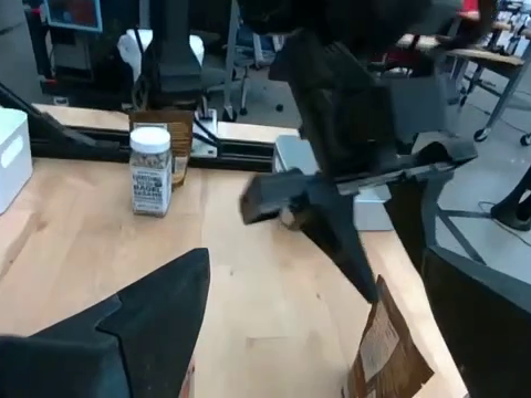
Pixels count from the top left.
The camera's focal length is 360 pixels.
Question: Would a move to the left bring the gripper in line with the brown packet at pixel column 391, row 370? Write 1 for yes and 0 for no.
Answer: 0

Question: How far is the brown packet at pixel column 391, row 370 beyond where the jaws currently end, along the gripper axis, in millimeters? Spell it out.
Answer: Ninety-six millimetres

